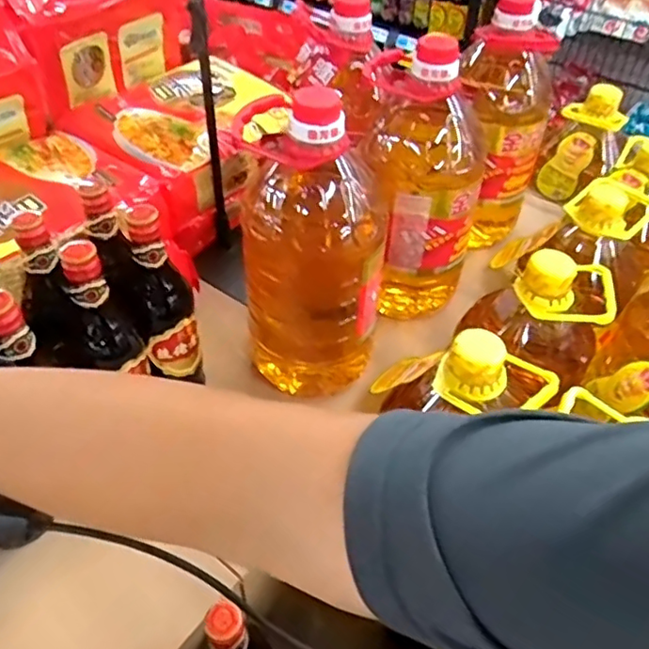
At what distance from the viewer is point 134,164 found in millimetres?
760

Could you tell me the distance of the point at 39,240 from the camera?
1.754 ft

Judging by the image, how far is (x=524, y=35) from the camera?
0.757 meters

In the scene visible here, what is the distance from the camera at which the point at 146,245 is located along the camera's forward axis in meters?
0.555

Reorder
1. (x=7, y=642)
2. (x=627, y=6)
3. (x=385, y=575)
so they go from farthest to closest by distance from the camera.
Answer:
(x=627, y=6), (x=7, y=642), (x=385, y=575)

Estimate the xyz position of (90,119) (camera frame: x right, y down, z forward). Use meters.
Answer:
(-0.318, -0.279, 0.814)

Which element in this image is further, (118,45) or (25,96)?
(118,45)

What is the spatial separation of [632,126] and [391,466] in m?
2.066

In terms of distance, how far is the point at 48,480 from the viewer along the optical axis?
0.914ft

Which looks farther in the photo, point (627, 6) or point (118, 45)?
point (627, 6)

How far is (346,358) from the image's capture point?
0.692 m

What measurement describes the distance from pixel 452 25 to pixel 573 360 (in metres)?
1.766

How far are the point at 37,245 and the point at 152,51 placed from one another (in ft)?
1.672

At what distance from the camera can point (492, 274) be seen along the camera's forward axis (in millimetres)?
878

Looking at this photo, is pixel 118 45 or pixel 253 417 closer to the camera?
pixel 253 417

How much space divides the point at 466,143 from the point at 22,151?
52.8cm

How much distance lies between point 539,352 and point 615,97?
0.518 m

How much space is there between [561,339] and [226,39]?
2.420 feet

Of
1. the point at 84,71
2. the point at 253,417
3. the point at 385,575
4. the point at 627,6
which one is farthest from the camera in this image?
the point at 627,6

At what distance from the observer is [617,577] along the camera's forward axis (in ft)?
0.640

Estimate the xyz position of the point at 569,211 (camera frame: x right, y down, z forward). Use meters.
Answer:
(0.333, -0.154, 0.812)

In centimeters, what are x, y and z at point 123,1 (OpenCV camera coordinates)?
(-30.5, -49.1, 90.9)

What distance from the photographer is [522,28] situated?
75.5cm
